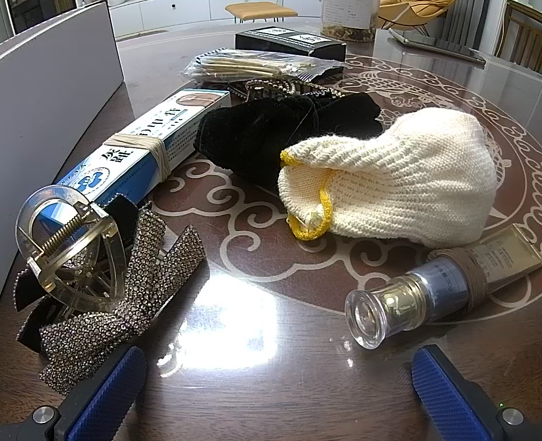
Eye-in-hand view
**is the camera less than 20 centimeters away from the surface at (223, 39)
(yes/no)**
No.

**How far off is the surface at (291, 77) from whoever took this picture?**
About 19.6 centimeters.

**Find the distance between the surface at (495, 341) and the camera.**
About 11.0 centimeters.

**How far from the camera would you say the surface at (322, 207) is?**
About 14.0 centimeters.

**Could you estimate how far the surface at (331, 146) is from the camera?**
About 13.3 centimeters.

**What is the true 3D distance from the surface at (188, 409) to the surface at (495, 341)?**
About 13.3 centimeters.

